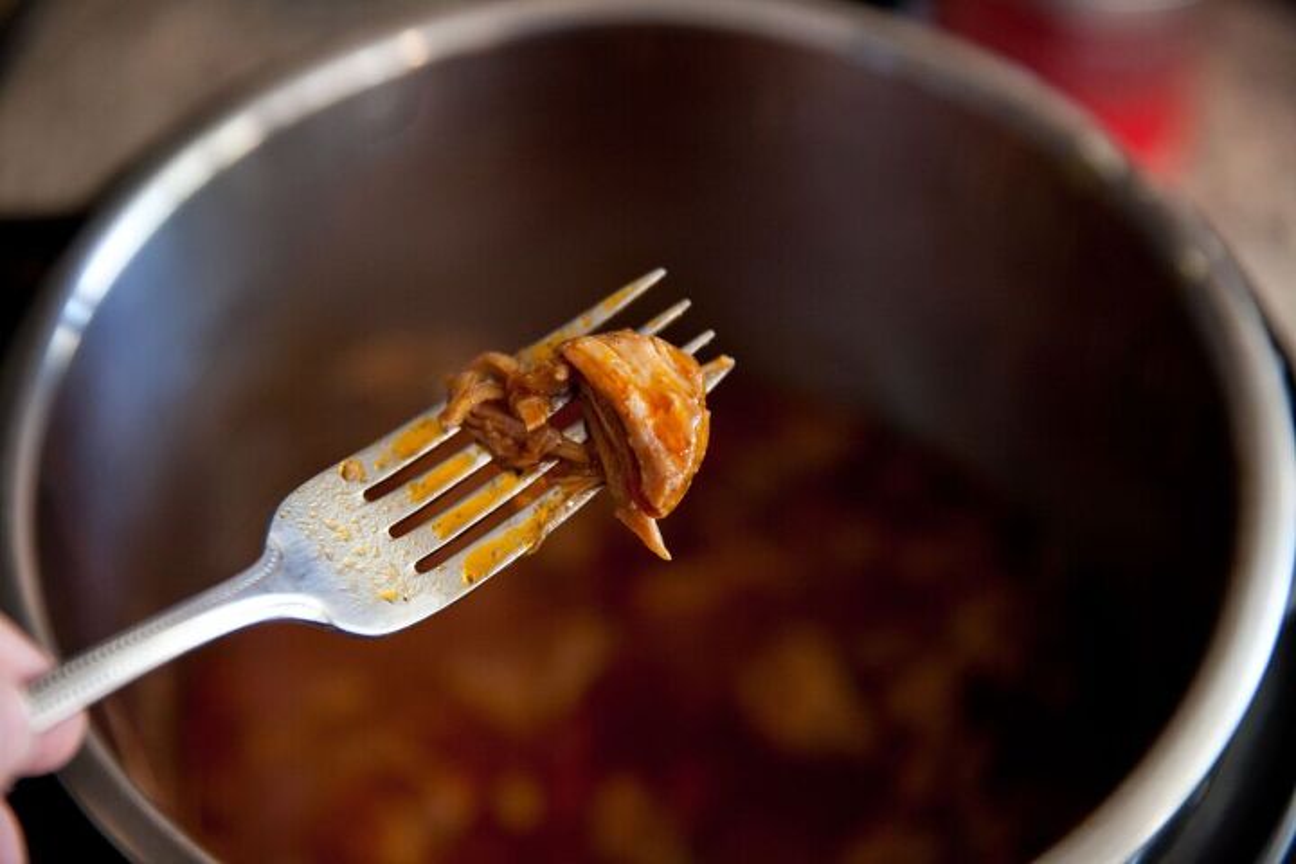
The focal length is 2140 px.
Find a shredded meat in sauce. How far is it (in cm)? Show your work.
Location: (614, 413)
Opposite edges: (452, 380), (704, 445)
Size in the image = sqrt((704 - 452)^2 + (445 - 380)^2) = 260 px
Physical size: about 4.3 cm
Distance = focal length * physical size / size in the image = 2140 * 4.3 / 260 = 35.4 cm
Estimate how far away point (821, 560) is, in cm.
48.9
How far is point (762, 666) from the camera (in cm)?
47.2
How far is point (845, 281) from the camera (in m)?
0.493
